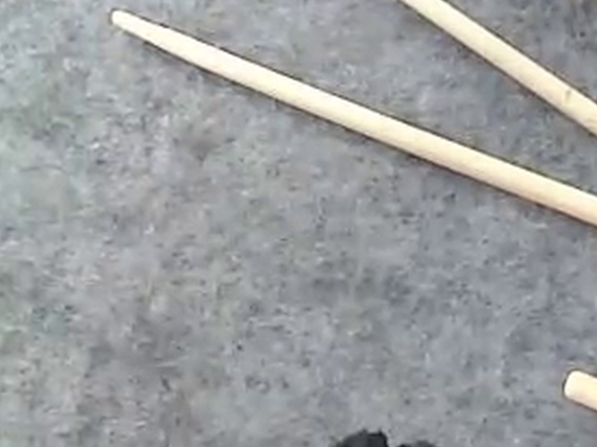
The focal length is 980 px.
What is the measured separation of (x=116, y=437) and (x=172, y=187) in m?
0.06

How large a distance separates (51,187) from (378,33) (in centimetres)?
8.6

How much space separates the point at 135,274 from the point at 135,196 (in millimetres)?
22

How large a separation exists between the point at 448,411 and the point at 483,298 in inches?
1.01

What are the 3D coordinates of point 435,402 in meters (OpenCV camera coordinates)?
(0.026, 0.035, 0.188)

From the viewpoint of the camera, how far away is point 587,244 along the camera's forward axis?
0.20 metres

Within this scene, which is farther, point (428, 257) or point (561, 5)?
point (561, 5)

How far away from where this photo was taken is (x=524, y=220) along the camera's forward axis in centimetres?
20.6

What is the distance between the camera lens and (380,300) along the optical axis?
0.670 feet

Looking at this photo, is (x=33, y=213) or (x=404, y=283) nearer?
(x=404, y=283)

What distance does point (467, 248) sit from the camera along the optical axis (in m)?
0.21

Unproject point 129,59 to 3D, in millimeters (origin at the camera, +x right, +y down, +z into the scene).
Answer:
(-41, -41, 263)

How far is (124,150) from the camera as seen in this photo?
0.25m

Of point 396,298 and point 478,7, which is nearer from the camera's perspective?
point 396,298

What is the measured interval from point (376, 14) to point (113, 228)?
0.272 ft

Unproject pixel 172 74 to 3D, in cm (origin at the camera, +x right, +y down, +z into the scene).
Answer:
(-3.0, -3.6, 25.6)

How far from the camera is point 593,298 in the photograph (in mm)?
191

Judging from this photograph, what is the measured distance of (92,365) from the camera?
0.21 metres

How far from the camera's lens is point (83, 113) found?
25.6 centimetres

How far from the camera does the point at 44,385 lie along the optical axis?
21.5cm

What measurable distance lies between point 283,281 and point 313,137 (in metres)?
0.04
